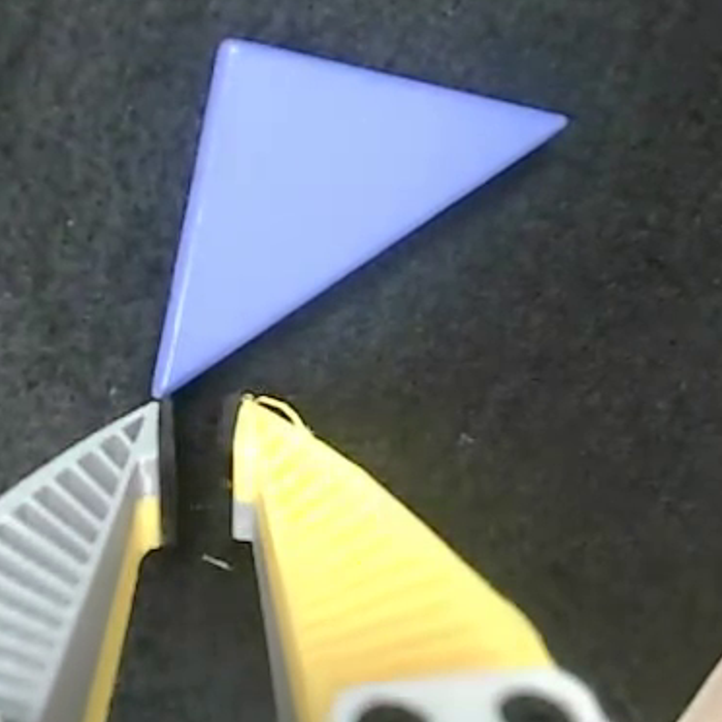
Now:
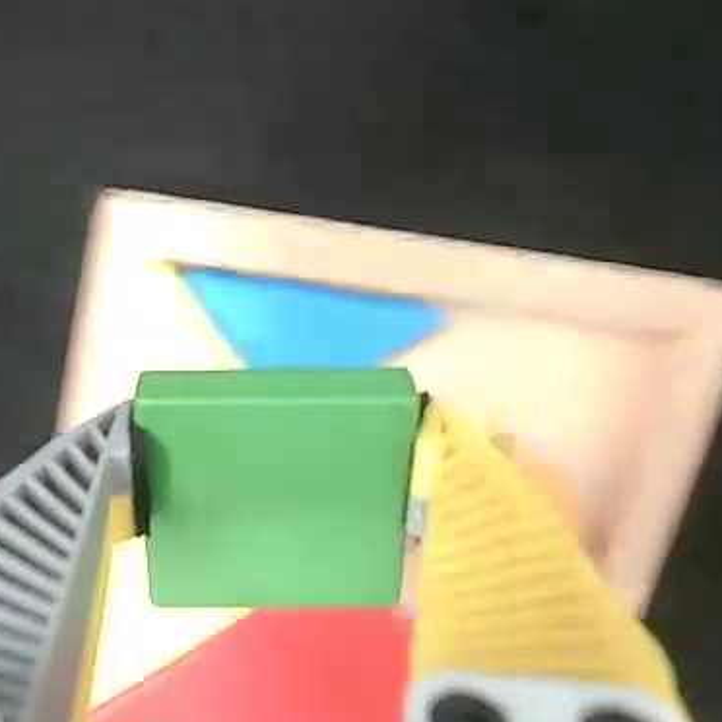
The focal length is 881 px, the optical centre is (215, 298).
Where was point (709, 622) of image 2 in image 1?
out of view
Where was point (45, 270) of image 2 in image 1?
out of view
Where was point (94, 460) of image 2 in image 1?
on the gripper
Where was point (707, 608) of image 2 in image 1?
out of view
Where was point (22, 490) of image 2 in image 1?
on the gripper
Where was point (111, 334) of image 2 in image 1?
out of view
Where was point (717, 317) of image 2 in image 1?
out of view
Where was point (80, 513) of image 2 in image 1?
on the gripper
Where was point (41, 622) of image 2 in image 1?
on the gripper
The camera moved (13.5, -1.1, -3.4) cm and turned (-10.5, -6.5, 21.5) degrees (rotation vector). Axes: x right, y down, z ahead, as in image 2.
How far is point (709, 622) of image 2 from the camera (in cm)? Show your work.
Same point in image 1: out of view, so can't triangulate
Estimated depth ≈ 18.6 cm
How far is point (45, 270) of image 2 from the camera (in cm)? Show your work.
Same point in image 1: out of view, so can't triangulate
Estimated depth ≈ 16.3 cm
